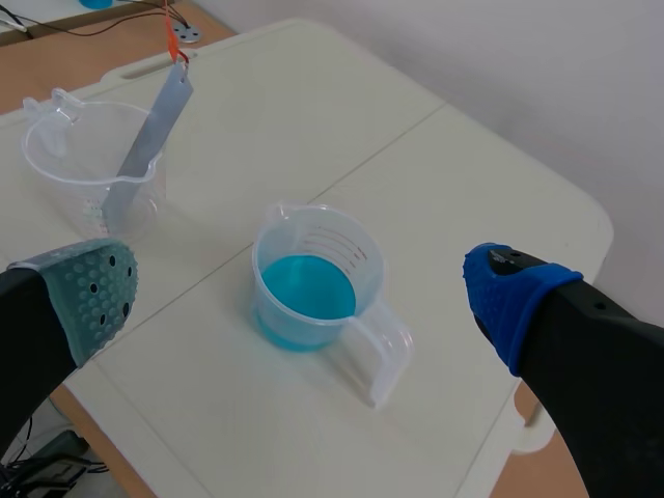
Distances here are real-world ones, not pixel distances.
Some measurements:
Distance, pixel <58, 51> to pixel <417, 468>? Approx. 93.6 cm
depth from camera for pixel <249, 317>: Approx. 32.4 cm
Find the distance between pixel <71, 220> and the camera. Approx. 33.6 cm
